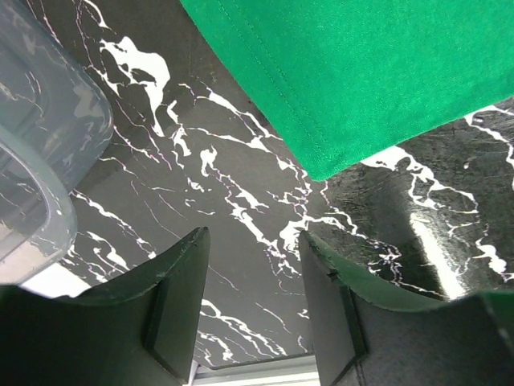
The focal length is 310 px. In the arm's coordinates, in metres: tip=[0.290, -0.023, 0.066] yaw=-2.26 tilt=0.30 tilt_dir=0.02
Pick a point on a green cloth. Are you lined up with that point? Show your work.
Green cloth: at (350, 78)
Spot straight below the gripper: (273, 172)
Error right in the image ≈ 0.036 m
Error up in the image ≈ 0.060 m
Image right, in the arm's axes = (cos(yaw), sin(yaw)) = (cos(-2.26), sin(-2.26)) = (-0.636, -0.772)
Image up, in the arm's axes = (-sin(yaw), cos(yaw)) = (0.772, -0.636)
Move = error right × image right + error up × image up = 0.036 × (-0.636, -0.772) + 0.060 × (0.772, -0.636) = (0.023, -0.066) m
Target = tip + move = (0.290, -0.023) + (0.023, -0.066) = (0.313, -0.089) m
Length of the move = √(0.023² + (-0.066)²) = 0.070 m
Lined up (within 0.02 m)? 0.070 ≥ 0.02, so no
